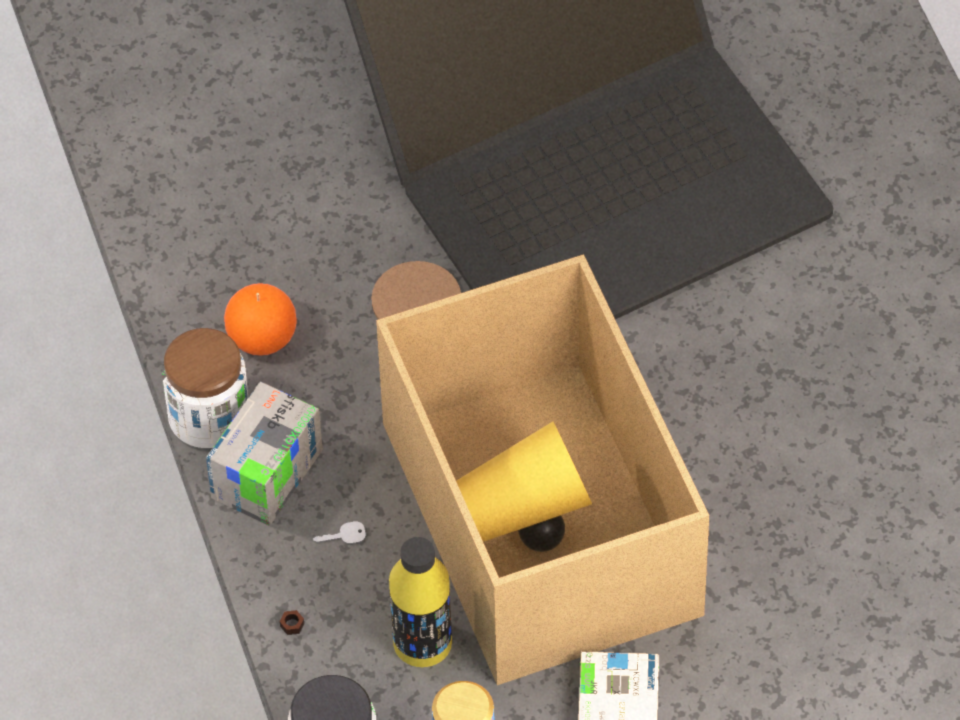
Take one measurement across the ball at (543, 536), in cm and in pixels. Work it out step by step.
Physical size ≈ 3.9 cm
Opposite edges: (524, 543), (564, 529)
Size in the image = √((564 - 524)² + (543 - 529)²) = 42 px
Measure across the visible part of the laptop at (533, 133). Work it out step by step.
Physical size ≈ 34.9 cm
Opposite edges: (406, 194), (715, 49)
Size in the image = √((715 - 406)² + (194 - 49)²) = 341 px
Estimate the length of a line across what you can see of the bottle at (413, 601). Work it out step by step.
Physical size ≈ 5.1 cm
Opposite edges: (391, 603), (449, 600)
Size in the image = √((449 - 391)² + (603 - 600)²) = 58 px
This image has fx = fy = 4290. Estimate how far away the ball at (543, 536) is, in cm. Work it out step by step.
Depth = focal length × physical size / size in the image = 4290 × 3.9 / 42 = 398.4 cm
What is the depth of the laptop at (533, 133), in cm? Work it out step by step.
Depth = focal length × physical size / size in the image = 4290 × 34.9 / 341 = 439.1 cm
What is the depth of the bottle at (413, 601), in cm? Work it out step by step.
Depth = focal length × physical size / size in the image = 4290 × 5.1 / 58 = 377.2 cm
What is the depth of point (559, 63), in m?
4.166
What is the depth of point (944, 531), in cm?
392.4
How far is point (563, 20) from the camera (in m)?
4.152
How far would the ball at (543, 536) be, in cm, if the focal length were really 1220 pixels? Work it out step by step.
Depth = focal length × physical size / size in the image = 1220 × 3.9 / 42 = 113.3 cm
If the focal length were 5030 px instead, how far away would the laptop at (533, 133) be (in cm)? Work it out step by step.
Depth = focal length × physical size / size in the image = 5030 × 34.9 / 341 = 514.8 cm
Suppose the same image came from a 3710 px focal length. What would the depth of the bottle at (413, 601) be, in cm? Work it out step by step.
Depth = focal length × physical size / size in the image = 3710 × 5.1 / 58 = 326.2 cm
